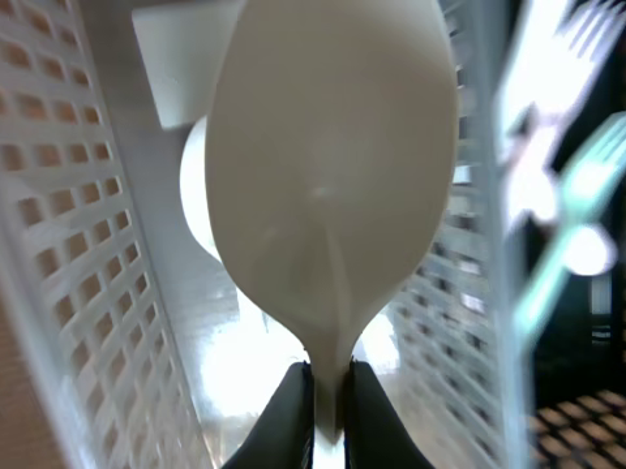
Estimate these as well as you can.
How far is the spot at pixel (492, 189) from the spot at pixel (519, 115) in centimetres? In the real scene, the spot at pixel (492, 189) and the spot at pixel (519, 115) are separated by 10.8 cm, point to point.
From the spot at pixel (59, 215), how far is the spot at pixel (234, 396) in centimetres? The spot at pixel (59, 215) and the spot at pixel (234, 396) are 12.8 cm apart.
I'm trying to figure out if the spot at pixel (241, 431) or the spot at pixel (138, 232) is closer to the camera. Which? When the spot at pixel (241, 431) and the spot at pixel (138, 232) are compared by distance to the camera, the closer is the spot at pixel (138, 232).
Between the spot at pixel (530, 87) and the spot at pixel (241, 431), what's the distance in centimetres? The real-world distance between the spot at pixel (530, 87) and the spot at pixel (241, 431) is approximately 21.7 cm.
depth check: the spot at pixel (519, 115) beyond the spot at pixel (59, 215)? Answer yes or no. yes
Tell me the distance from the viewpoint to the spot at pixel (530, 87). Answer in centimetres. The estimated depth of the spot at pixel (530, 87) from the camera is 19.5 cm.
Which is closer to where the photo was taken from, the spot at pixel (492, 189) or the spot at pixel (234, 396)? Between the spot at pixel (492, 189) and the spot at pixel (234, 396), the one more in the foreground is the spot at pixel (492, 189).
